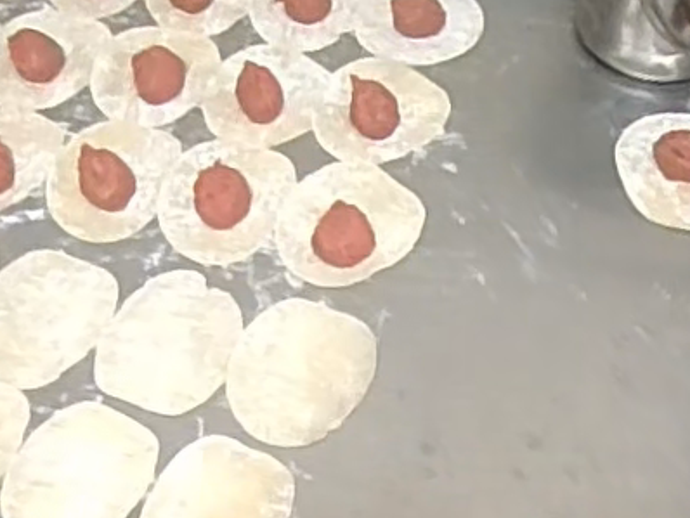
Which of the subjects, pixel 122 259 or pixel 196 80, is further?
pixel 196 80

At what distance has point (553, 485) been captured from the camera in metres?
0.524

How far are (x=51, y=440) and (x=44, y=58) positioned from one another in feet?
0.867

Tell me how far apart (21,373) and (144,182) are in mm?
137

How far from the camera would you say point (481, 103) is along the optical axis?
651 millimetres

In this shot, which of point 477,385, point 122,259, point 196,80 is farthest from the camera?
point 196,80

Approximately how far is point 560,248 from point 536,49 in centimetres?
15.2

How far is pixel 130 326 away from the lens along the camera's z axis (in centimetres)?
58.2

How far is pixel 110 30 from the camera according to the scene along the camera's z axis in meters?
0.697

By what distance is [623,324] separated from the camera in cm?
56.8

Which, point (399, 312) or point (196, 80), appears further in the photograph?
point (196, 80)

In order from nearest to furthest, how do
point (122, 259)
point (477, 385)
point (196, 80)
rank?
point (477, 385)
point (122, 259)
point (196, 80)

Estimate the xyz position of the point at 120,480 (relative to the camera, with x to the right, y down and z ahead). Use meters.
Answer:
(-0.115, 0.113, 0.534)

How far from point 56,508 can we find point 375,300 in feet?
0.657

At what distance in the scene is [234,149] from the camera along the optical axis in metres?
0.641

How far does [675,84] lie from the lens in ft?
2.146

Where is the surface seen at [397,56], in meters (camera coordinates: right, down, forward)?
(0.034, -0.132, 0.674)

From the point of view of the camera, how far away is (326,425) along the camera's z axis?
21.50 inches

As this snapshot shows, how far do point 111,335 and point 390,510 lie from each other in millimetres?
184

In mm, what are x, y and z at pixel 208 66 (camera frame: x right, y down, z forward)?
(-89, -126, 681)

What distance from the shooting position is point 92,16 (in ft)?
2.302

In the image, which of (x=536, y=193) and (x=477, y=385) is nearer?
(x=477, y=385)

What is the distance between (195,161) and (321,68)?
10.6 cm
